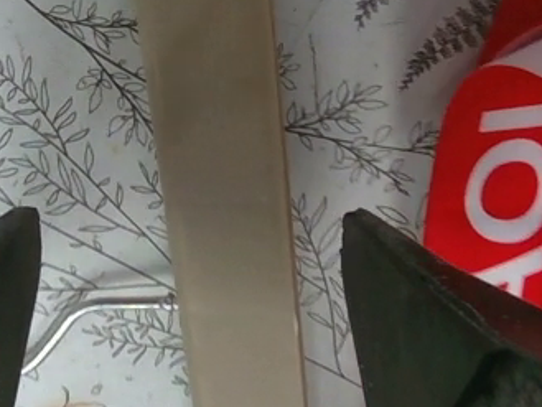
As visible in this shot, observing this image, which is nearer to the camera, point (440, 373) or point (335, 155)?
point (440, 373)

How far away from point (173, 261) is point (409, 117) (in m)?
0.064

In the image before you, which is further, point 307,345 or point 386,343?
point 307,345

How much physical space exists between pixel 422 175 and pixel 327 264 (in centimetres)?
3.2

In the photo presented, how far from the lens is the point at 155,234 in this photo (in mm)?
177

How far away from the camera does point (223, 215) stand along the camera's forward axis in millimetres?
159

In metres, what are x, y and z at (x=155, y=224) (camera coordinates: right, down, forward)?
(-0.029, 0.005, 0.176)

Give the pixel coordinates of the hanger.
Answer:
[221,147]

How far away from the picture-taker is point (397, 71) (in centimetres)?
16.5

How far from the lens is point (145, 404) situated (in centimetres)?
19.6

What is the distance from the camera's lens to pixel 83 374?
0.191m

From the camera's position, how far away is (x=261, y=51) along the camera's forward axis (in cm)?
14.3

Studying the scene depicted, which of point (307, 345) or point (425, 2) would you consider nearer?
point (425, 2)

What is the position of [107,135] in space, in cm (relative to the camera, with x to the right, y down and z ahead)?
(-3.9, -1.6, 16.6)

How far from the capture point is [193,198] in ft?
0.519

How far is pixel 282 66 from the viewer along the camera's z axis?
0.162 m

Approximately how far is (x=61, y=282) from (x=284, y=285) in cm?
5.8
